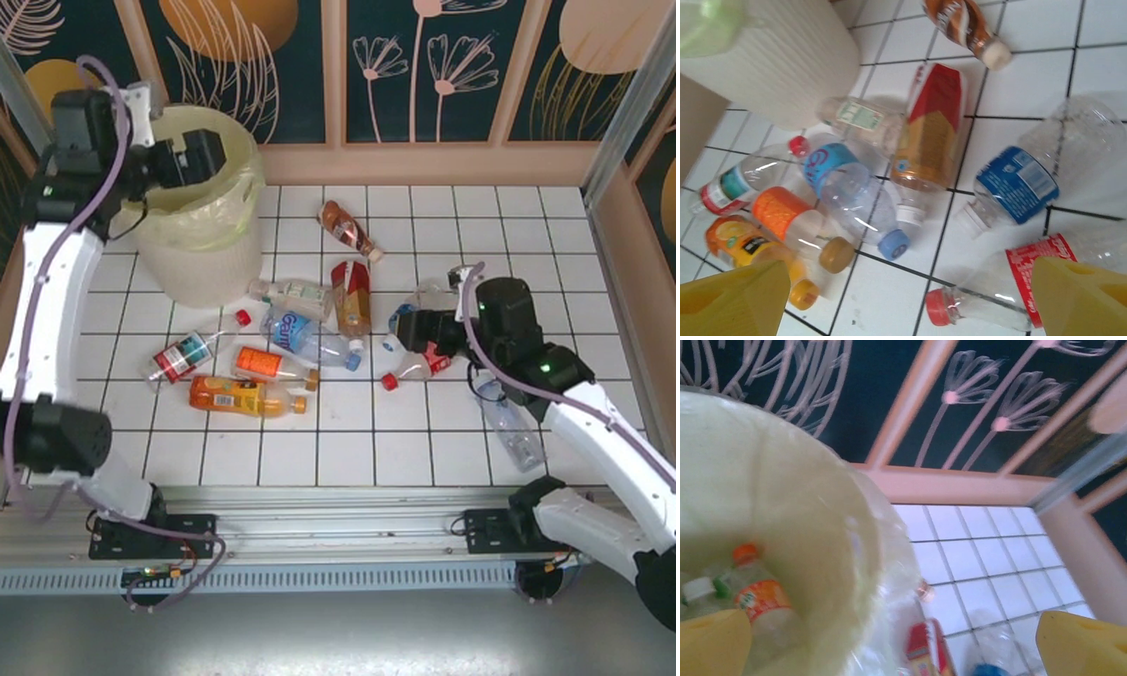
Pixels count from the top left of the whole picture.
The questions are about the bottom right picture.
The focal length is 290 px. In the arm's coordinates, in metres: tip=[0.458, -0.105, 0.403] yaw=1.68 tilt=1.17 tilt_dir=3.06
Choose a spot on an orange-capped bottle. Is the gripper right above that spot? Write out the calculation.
Orange-capped bottle: at (756, 595)
Going straight down, the gripper lands at: (824, 675)
Error right in the image ~ -0.054 m
Error up in the image ~ 0.109 m
Image right, in the arm's axes = (cos(yaw), sin(yaw)) = (cos(1.68), sin(1.68)) = (-0.109, 0.994)
Image up, in the arm's axes = (-sin(yaw), cos(yaw)) = (-0.994, -0.109)
Move = error right * image right + error up * image up = -0.054 * (-0.109, 0.994) + 0.109 * (-0.994, -0.109) = (-0.102, -0.066) m
New position = tip + move = (0.458, -0.105) + (-0.102, -0.066) = (0.356, -0.171) m
Length of the move = sqrt((-0.102)**2 + (-0.066)**2) = 0.121 m
Lined up (within 0.02 m)? 0.121 >= 0.02, so no
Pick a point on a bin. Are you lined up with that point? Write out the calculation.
Bin: at (795, 494)
Going straight down, the gripper lands at: (824, 675)
Error right in the image ~ -0.041 m
Error up in the image ~ 0.173 m
Image right, in the arm's axes = (cos(yaw), sin(yaw)) = (cos(1.68), sin(1.68)) = (-0.109, 0.994)
Image up, in the arm's axes = (-sin(yaw), cos(yaw)) = (-0.994, -0.109)
Move = error right * image right + error up * image up = -0.041 * (-0.109, 0.994) + 0.173 * (-0.994, -0.109) = (-0.167, -0.060) m
New position = tip + move = (0.458, -0.105) + (-0.167, -0.060) = (0.291, -0.165) m
Length of the move = sqrt((-0.167)**2 + (-0.060)**2) = 0.177 m
Lined up (within 0.02 m)? 0.177 >= 0.02, so no
